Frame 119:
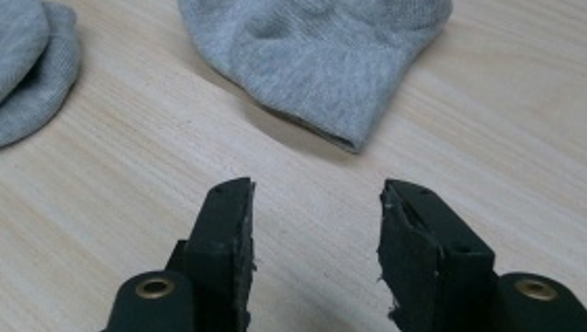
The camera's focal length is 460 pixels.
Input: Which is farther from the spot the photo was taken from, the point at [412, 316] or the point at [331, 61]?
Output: the point at [331, 61]
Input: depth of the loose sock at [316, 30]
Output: 17.6 cm
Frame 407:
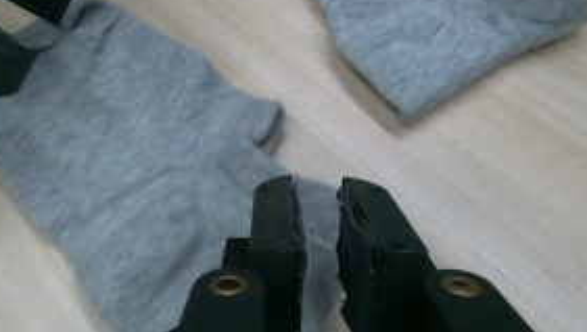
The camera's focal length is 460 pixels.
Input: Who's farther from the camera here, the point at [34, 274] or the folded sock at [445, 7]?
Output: the folded sock at [445, 7]
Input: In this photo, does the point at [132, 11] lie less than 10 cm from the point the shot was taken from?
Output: no
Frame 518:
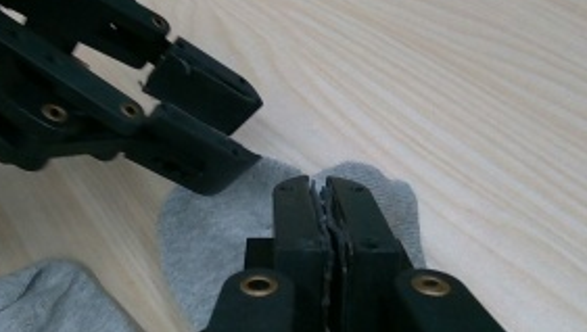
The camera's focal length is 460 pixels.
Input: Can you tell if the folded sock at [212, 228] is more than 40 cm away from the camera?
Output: no
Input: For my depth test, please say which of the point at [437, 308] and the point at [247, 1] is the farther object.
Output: the point at [247, 1]
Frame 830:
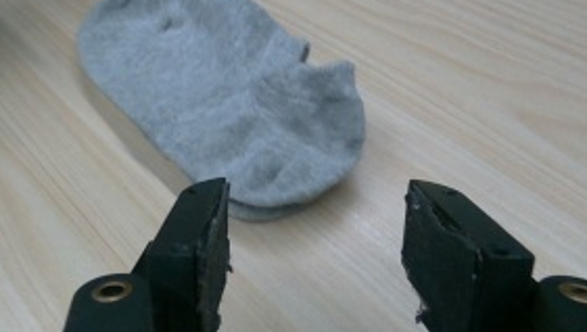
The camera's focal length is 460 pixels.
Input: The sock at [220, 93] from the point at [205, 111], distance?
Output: 1.2 cm
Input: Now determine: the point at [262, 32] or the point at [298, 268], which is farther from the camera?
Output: the point at [262, 32]
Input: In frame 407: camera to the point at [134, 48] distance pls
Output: 17.0 cm
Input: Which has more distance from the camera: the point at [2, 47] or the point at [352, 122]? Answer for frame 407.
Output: the point at [352, 122]
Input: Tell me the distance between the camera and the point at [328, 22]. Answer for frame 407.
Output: 16.5 cm
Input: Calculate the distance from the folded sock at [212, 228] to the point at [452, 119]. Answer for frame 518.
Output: 12.8 cm
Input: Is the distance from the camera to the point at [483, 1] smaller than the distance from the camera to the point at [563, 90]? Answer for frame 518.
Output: no
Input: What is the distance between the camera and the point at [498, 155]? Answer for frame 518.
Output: 21.3 cm
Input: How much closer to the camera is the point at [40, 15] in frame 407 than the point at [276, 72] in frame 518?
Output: 9.0 cm
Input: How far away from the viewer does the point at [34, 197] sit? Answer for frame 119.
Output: 14.5 cm
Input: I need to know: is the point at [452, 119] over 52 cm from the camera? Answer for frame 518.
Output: no
